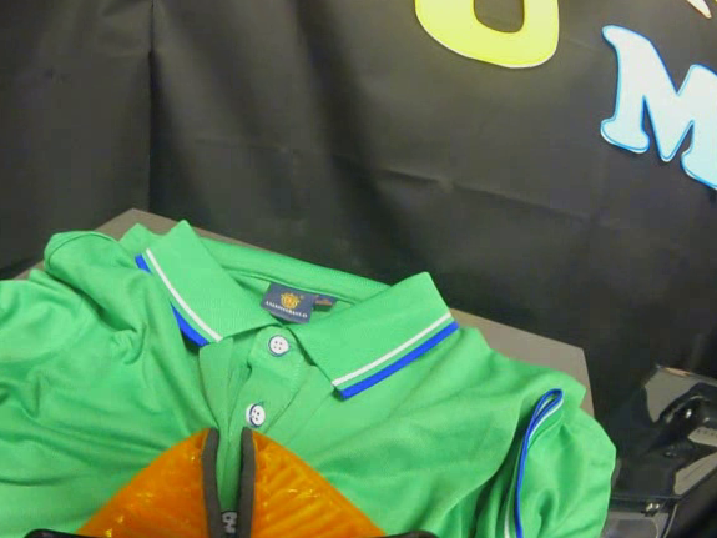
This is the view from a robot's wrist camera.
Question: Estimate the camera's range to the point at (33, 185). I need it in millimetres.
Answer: 484 mm

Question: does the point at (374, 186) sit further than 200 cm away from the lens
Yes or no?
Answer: no

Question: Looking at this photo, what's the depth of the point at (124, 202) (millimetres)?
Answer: 658 mm

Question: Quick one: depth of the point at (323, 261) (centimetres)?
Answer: 86 cm

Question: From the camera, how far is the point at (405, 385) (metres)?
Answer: 0.20 m

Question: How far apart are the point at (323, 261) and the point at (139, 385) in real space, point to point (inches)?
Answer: 28 in

